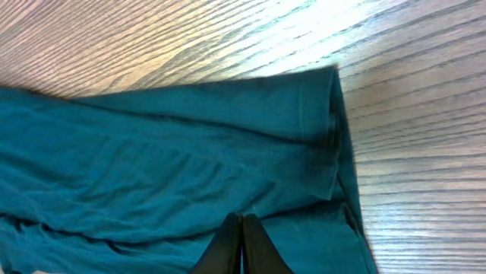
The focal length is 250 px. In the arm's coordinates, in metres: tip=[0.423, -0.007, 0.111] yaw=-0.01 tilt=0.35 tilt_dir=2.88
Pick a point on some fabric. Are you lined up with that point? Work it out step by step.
Fabric: at (130, 166)
Spot straight below the gripper: (290, 133)
Gap right in the picture ≈ -0.172 m
Gap up in the picture ≈ -0.061 m
Picture right, in the arm's axes = (cos(yaw), sin(yaw)) = (cos(-0.01), sin(-0.01)) = (1.000, -0.010)
Picture up, in the arm's axes = (-sin(yaw), cos(yaw)) = (0.010, 1.000)
Move = gap right × picture right + gap up × picture up = -0.172 × (1.000, -0.010) + (-0.061) × (0.010, 1.000) = (-0.173, -0.059) m
Goal = tip + move = (0.423, -0.007) + (-0.173, -0.059) = (0.250, -0.066) m
Distance to move = √((-0.173)² + (-0.059)²) = 0.183 m
Lined up (within 0.02 m)? 0.183 ≥ 0.02, so no
